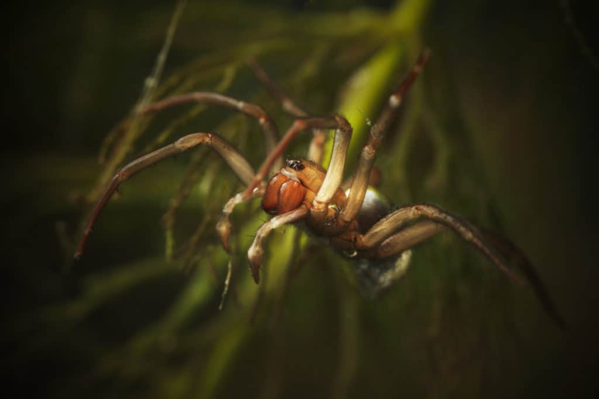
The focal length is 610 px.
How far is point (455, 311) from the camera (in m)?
0.059
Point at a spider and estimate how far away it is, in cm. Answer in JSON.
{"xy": [326, 193], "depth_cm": 4.3}
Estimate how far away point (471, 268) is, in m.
0.058
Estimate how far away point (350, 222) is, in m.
0.045
